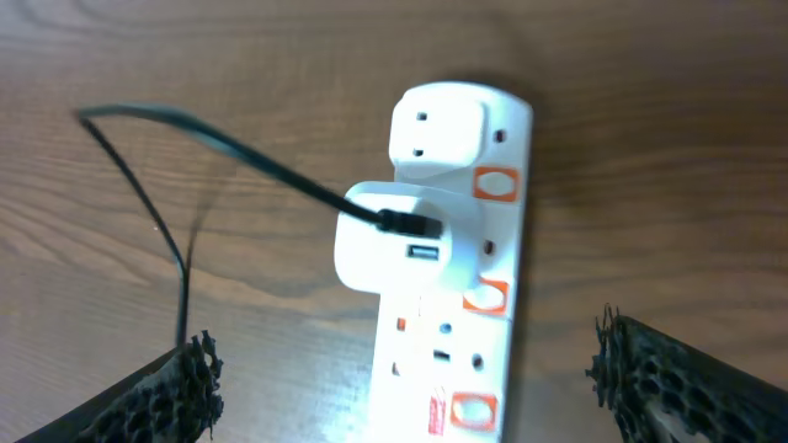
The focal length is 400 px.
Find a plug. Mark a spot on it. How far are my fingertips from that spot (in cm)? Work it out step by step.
Where the fingertips would meet: pixel (389, 366), depth ≈ 9.5 cm
Plug: pixel (387, 262), depth ≈ 17.9 cm
Ahead = object depth − fingertip depth = 17.9 − 9.5 = 8.4 cm
Right of the fingertips ≈ -0.1 cm
Down from the fingertips ≈ -1.6 cm
Distance = √(ahead² + right² + down²) = √(8.4² + (-0.1)² + (-1.6)²) = 8.6 cm
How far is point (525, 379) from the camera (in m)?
0.207
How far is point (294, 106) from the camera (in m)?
0.272
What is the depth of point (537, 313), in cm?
20.8
